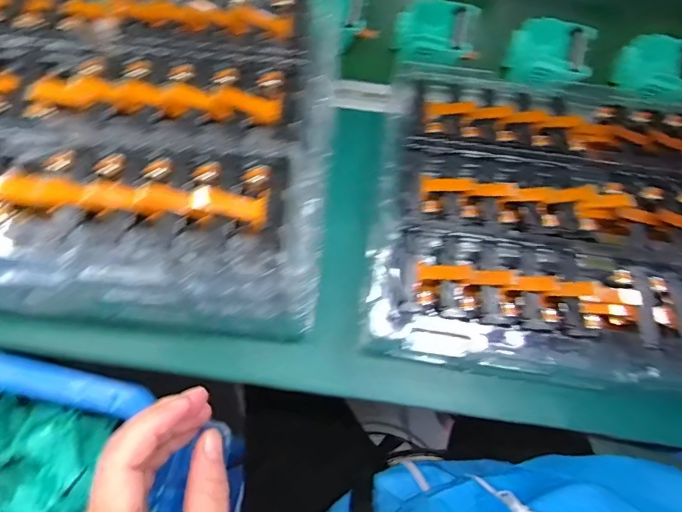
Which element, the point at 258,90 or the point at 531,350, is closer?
the point at 258,90

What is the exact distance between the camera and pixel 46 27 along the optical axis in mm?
355

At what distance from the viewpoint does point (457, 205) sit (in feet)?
1.356

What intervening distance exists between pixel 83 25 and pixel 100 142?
11.6 cm

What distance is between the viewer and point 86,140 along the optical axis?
0.315 meters

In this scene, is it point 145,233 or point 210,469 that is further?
point 145,233

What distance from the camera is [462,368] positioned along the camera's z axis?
42.4 cm

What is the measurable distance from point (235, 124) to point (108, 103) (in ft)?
0.305

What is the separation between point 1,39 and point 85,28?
0.062 meters

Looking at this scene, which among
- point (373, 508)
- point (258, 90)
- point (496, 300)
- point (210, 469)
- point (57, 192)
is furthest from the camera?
point (373, 508)

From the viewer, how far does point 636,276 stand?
1.310 ft

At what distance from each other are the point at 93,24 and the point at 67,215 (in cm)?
16.9

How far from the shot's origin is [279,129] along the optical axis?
0.329 meters

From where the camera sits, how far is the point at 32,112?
1.056 feet

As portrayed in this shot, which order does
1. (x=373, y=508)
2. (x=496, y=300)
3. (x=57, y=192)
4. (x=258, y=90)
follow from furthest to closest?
(x=373, y=508) > (x=496, y=300) > (x=258, y=90) > (x=57, y=192)

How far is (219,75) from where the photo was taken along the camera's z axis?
1.129 feet

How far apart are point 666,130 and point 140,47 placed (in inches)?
18.86

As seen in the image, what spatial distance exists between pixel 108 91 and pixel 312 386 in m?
0.290

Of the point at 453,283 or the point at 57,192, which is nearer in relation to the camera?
the point at 57,192

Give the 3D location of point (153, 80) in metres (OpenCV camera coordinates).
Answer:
(-0.140, -0.130, 0.339)

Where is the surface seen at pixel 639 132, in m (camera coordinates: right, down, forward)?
(0.283, -0.117, 0.454)

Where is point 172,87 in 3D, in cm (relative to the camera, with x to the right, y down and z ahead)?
(-12.1, -12.1, 32.8)

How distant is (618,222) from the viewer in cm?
41.4
